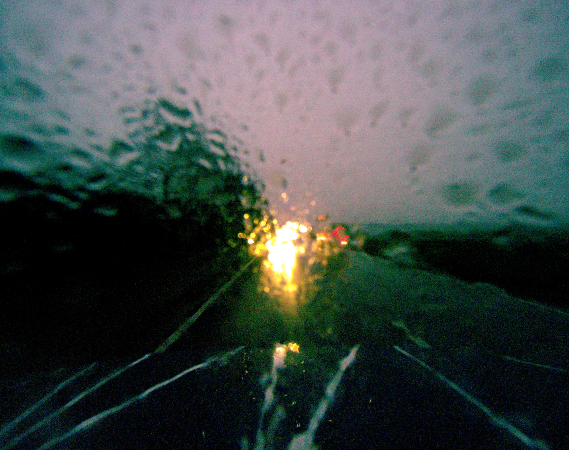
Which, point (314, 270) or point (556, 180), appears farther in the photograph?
point (314, 270)

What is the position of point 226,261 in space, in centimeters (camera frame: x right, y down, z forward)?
(-381, 239, 1441)

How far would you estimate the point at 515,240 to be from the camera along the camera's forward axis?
37.6m

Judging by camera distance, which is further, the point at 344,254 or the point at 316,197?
the point at 344,254

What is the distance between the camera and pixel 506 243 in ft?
109

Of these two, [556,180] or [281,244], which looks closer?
[556,180]

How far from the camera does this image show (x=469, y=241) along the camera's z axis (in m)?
36.5

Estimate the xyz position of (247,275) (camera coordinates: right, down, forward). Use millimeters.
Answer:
(-1463, 1974, 8705)

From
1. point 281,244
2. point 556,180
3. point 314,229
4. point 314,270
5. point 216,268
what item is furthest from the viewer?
point 281,244

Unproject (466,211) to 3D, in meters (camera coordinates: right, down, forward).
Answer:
(1.70, -0.13, 2.11)

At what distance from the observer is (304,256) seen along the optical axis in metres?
13.6

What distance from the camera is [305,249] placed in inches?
768

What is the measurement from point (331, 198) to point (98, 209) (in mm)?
9254

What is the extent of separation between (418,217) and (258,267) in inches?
342

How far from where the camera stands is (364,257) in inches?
541

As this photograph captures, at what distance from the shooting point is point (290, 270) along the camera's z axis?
9.27 m

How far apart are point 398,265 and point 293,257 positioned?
5.82 m

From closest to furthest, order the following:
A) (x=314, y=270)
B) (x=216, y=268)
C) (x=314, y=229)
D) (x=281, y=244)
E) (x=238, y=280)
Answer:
(x=314, y=229)
(x=238, y=280)
(x=314, y=270)
(x=216, y=268)
(x=281, y=244)

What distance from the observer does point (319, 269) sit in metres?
9.14

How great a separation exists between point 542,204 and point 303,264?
30.6 feet

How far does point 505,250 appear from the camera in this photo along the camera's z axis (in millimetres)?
24222

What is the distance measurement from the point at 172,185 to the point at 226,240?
450 inches

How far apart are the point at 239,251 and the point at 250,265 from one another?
11.3m
